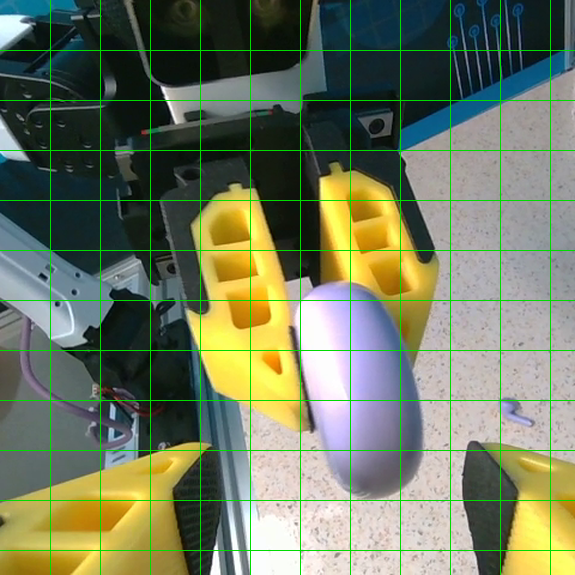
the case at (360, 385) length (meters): 0.05
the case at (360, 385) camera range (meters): 0.09
